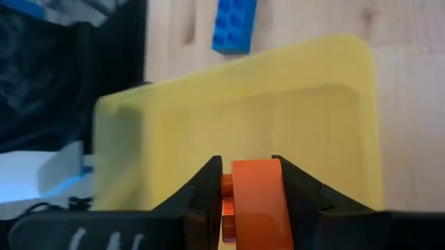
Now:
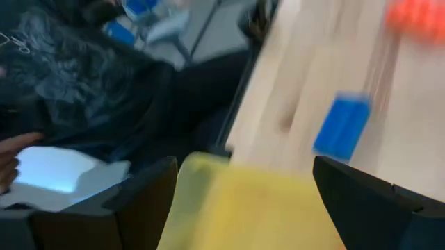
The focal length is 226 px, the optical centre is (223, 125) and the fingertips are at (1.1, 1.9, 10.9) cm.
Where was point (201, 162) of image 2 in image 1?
[118, 100]
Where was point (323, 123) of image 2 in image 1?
[216, 18]
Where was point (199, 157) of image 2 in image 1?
[113, 96]
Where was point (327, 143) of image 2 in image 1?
[224, 37]
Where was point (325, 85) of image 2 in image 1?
out of view
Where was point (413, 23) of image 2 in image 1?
out of view
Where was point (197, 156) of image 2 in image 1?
[109, 97]
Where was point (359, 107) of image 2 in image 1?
out of view
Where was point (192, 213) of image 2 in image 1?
[133, 159]
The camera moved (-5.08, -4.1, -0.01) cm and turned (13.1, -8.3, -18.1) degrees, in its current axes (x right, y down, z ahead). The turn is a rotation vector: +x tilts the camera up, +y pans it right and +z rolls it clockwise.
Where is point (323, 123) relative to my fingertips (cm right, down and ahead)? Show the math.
Same point in image 1: (216, 18)
Lens distortion: small
With the camera's turn undone = (216, 18) rotated by (-13.1, 8.3, 18.1) degrees = (272, 82)
Disparity in x = 272 - 323 = -51 px
Pixels from centre = 272 - 223 = 49 px
Depth = (focal length × move right - pixels from centre × move ahead) / disparity = (226 × (-5.08) - 49 × (-0.01)) / (-51) = (-1148.08 - (-0.49)) / (-51) = -1147.59 / (-51) = 22.5 cm
Right of the camera = (x - centre x) × depth / focal length = (323 - 223) × 22.5 / 226 = 10.0 cm
Down from the camera = (y - centre y) × depth / focal length = (123 - 125) × 22.5 / 226 = -0.2 cm
Offset = (right, down, depth) - fingertips = (10.0, -0.2, 22.5) - (1.1, 1.9, 10.9) = (8.9, -2.1, 11.6) cm
If I closed now, would that point be between the fingertips? no
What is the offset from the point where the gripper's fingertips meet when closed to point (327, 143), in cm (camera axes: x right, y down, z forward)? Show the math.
Same point in image 1: (224, 37)
Lens distortion: small
With the camera's turn undone = (224, 37) rotated by (-13.1, 8.3, 18.1) degrees = (274, 100)
Disparity in x = 274 - 327 = -53 px
Pixels from centre = 274 - 223 = 51 px
Depth = (focal length × move right - pixels from centre × move ahead) / disparity = (226 × (-5.08) - 51 × (-0.01)) / (-53) = (-1148.08 - (-0.51)) / (-53) = -1147.57 / (-53) = 21.7 cm
Right of the camera = (x - centre x) × depth / focal length = (327 - 223) × 21.7 / 226 = 10.0 cm
Down from the camera = (y - centre y) × depth / focal length = (143 - 125) × 21.7 / 226 = 1.7 cm
Offset = (right, down, depth) - fingertips = (10.0, 1.7, 21.7) - (1.1, 1.9, 10.9) = (8.9, -0.2, 10.8) cm
If I closed now, would that point be between the fingertips? no
